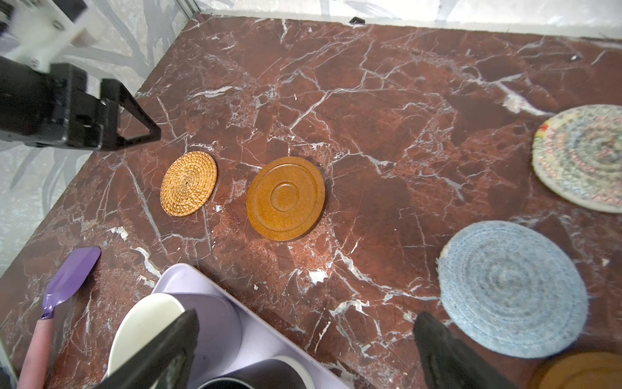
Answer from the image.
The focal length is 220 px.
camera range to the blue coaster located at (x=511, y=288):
19 cm
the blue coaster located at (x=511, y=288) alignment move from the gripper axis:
19 cm to the right; 7 cm down
